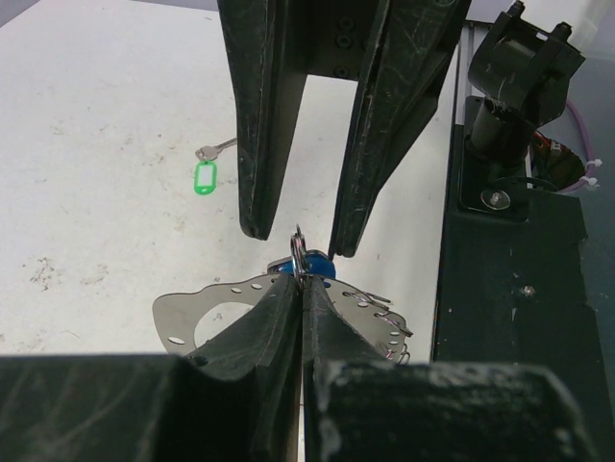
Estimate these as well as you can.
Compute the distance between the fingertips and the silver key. Roughly 36.9cm
